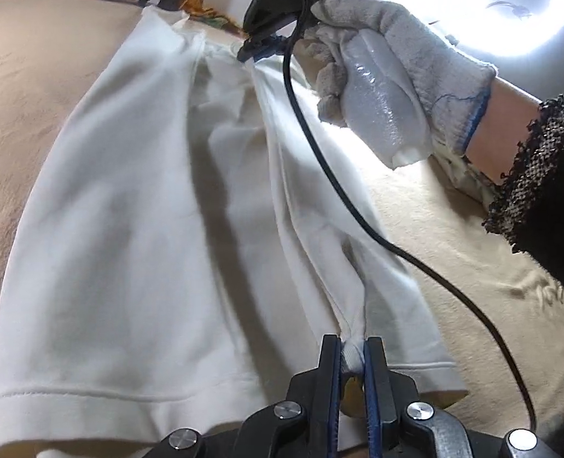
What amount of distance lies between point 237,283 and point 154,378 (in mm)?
56

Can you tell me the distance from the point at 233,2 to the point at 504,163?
0.515 meters

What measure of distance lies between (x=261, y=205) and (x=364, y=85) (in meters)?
0.100

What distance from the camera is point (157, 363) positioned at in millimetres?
104

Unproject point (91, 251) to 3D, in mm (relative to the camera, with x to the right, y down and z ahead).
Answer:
(-76, 7, 117)

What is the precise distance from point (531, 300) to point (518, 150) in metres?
0.249

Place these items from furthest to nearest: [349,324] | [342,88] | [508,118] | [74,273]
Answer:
[342,88]
[508,118]
[349,324]
[74,273]

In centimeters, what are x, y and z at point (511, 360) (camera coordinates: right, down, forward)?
(17.6, 10.2, 20.1)

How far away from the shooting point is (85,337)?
9.5 centimetres

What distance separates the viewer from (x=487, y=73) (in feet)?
0.522

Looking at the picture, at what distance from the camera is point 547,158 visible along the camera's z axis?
0.403 ft

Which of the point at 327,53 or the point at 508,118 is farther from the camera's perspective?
the point at 327,53

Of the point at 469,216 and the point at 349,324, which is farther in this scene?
the point at 469,216

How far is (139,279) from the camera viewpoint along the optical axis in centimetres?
12.2

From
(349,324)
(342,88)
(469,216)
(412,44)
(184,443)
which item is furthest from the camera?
(469,216)

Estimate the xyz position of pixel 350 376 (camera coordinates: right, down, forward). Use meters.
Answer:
(0.024, 0.055, 0.114)

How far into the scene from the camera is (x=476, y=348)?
0.189 m

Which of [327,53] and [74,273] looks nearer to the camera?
[74,273]

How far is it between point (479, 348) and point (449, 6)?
0.558 meters

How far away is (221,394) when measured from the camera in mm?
104

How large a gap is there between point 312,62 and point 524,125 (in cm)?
15.4

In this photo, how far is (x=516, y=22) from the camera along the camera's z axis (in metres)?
0.432

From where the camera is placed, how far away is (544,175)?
125mm
